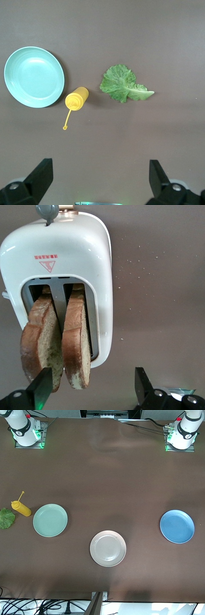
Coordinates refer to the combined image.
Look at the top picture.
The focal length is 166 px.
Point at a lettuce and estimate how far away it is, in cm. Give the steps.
Pixel: (123, 84)
Opposite edges: (106, 70), (137, 100)
Size in pixels = √((137 - 106)² + (100 - 70)²) = 43 px
Physical size ≈ 14.2 cm
Depth = focal length × physical size / size in pixels = 166 × 14.2 / 43 = 54.8 cm
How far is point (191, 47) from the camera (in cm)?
53.0
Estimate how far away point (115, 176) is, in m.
0.646
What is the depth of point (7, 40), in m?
0.534
